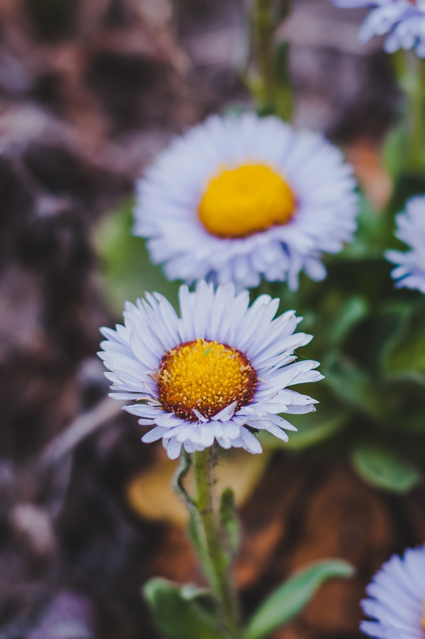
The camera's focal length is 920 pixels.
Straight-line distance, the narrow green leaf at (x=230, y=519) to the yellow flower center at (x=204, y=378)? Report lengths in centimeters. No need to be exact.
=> 3 cm
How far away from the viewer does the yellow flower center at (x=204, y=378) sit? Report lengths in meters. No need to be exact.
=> 0.15 m
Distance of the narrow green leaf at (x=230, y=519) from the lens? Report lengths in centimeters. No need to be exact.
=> 17 cm
